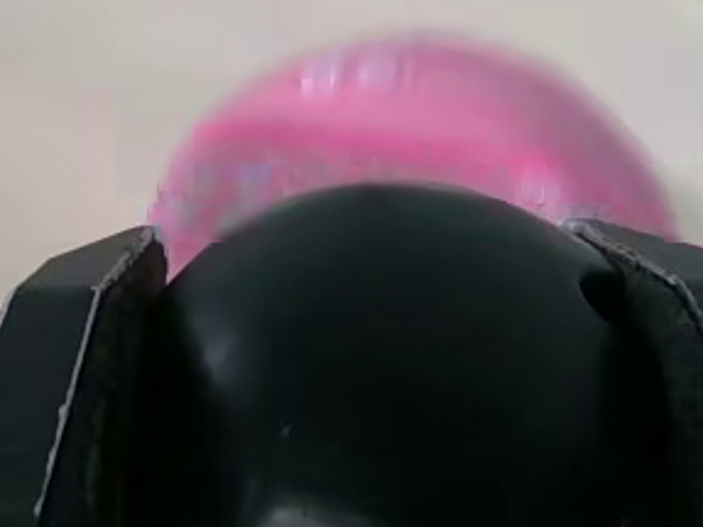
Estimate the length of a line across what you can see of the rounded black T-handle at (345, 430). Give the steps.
Real size: about 3.7 cm
Opposite edges: (143, 430), (611, 430)
Apparent size = 611 - 143 = 468 px
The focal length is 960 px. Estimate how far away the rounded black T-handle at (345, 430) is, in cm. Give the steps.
Depth = focal length * real size / apparent size = 960 * 3.7 / 468 = 7.6 cm
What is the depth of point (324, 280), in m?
0.080
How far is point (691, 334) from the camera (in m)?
0.072
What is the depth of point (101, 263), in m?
0.084
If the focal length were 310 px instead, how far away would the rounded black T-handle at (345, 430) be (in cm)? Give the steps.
Depth = focal length * real size / apparent size = 310 * 3.7 / 468 = 2.5 cm
